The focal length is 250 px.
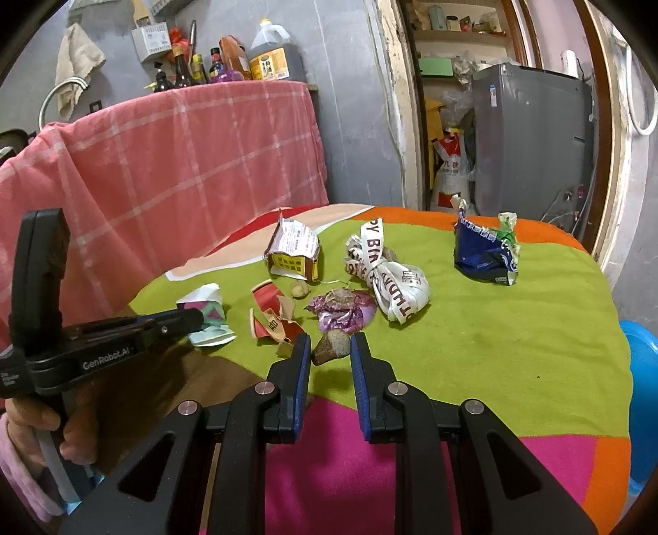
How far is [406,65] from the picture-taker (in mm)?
457

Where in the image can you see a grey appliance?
[531,136]

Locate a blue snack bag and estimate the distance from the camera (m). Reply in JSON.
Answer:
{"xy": [485, 255], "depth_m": 0.174}

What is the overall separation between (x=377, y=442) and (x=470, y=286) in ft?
0.53

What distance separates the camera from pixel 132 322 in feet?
0.51

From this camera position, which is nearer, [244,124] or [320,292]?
[320,292]

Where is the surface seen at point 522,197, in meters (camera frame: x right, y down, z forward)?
(0.817, -0.321, 0.785)

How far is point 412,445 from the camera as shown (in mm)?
50

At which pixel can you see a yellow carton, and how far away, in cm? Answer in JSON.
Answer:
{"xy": [294, 255], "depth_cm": 23.2}

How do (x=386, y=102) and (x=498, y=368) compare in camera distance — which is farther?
(x=386, y=102)

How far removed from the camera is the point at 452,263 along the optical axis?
21.3 cm

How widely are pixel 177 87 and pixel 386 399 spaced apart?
0.83m

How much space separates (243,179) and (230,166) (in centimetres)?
3.6

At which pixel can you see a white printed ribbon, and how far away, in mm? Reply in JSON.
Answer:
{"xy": [387, 276], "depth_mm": 184}

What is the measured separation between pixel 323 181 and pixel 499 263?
551 millimetres

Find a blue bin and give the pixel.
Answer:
(642, 391)

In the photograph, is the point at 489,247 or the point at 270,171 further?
the point at 270,171

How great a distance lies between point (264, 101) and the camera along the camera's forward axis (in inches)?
15.29

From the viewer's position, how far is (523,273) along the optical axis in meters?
0.17

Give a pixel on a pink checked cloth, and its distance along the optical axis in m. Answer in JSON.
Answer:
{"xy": [177, 177], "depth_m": 0.277}

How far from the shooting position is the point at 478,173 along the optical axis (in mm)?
1146

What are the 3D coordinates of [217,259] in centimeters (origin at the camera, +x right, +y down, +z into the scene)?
(-12.6, -1.8, 27.5)

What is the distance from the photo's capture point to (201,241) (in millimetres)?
342
